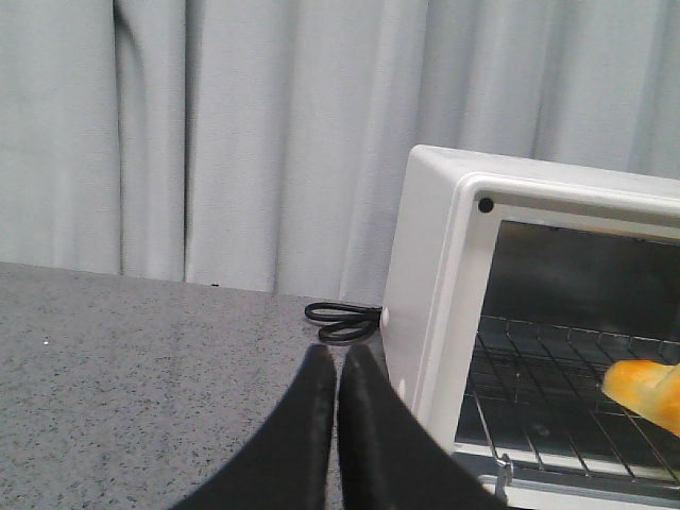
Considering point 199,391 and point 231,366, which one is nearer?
point 199,391

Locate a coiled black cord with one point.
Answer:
(341, 319)

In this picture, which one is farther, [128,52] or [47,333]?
[128,52]

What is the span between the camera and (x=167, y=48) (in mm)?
569

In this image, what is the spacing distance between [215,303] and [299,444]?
0.532 meters

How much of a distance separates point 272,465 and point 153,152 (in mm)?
580

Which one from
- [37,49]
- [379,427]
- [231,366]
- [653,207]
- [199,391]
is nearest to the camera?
[379,427]

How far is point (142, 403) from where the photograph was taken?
39.2 centimetres

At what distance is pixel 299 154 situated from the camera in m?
0.615

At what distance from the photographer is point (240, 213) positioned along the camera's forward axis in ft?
2.026

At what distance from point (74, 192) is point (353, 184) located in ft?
1.057

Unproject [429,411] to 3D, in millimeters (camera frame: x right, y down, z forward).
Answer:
(50, 99, 293)

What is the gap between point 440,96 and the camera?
61.6 cm

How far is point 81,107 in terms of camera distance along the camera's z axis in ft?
1.922

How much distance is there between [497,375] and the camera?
1.505 feet

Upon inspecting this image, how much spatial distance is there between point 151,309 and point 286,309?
0.143 m

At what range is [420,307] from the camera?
0.315 meters

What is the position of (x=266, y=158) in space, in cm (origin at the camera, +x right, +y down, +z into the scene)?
(-8.6, -8.6, 60.2)
